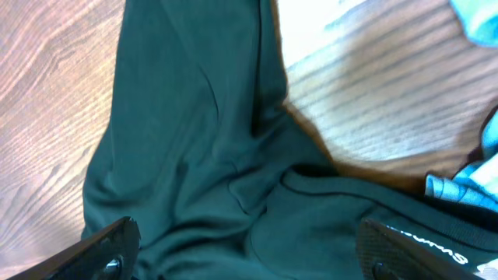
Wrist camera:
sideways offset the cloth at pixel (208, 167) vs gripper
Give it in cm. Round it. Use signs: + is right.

-4

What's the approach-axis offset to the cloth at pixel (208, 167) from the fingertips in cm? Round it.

13

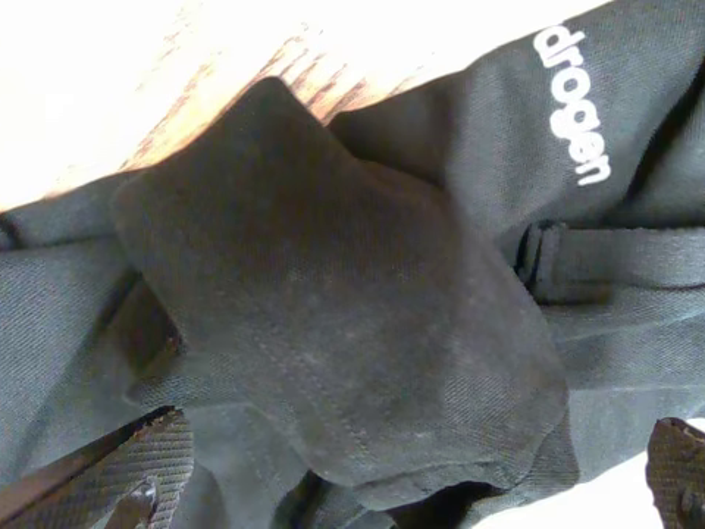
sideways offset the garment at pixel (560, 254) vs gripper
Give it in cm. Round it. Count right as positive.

4

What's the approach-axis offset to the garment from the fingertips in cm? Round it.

6

